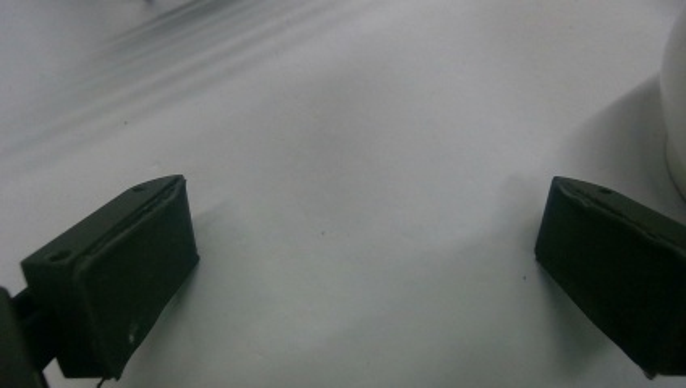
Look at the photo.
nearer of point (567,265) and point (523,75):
point (567,265)
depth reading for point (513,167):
11 centimetres
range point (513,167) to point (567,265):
4 centimetres
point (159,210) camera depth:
7 centimetres
